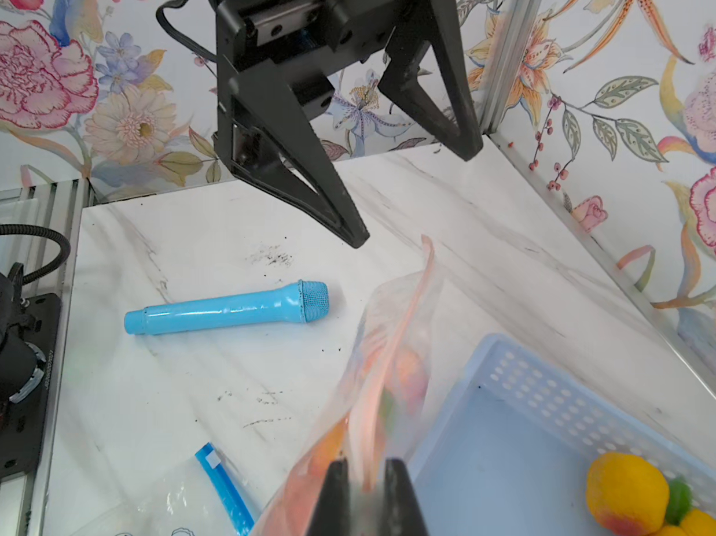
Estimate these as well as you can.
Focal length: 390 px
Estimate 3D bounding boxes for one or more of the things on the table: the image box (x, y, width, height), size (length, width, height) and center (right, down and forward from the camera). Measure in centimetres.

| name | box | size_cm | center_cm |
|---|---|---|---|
| blue microphone | [124, 280, 206, 55] | [23.0, 3.7, 4.4] | [-15.3, 5.2, 46.3] |

